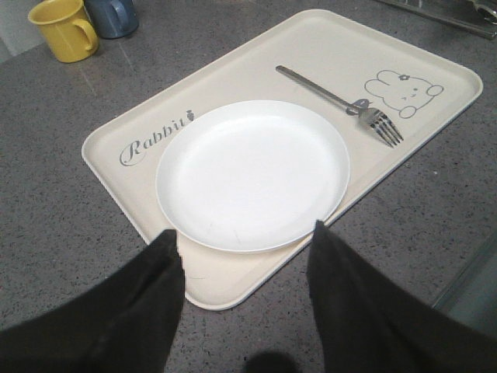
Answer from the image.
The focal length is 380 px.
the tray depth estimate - 46.6cm
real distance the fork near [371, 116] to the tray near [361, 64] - 11.2cm
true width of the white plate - 18.2cm
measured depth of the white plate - 37.2cm
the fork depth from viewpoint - 38.4cm
